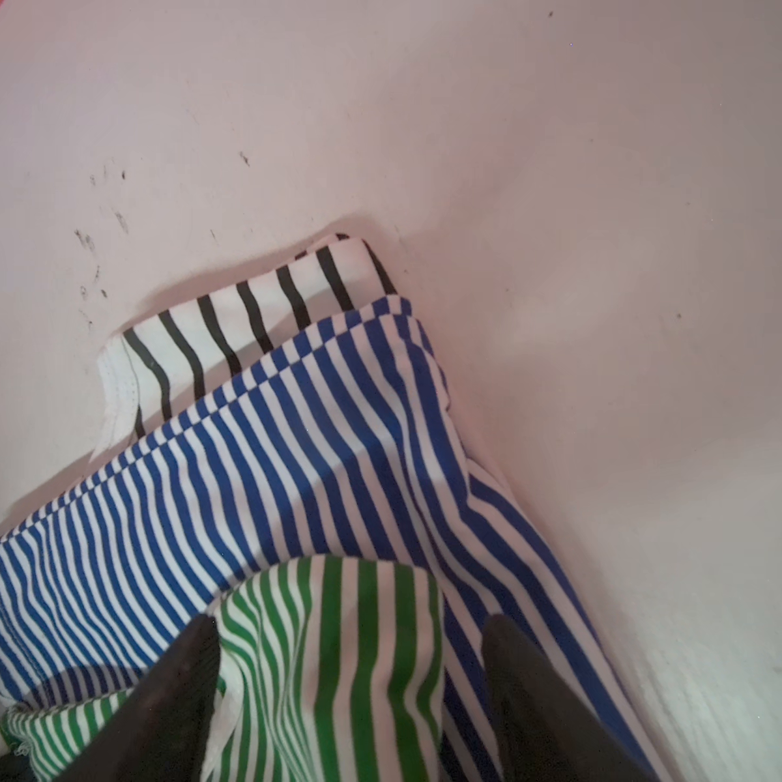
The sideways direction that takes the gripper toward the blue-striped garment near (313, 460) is left.
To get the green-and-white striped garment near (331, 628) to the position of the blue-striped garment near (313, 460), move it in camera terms 0.01 m left, 0.04 m up and 0.04 m forward.
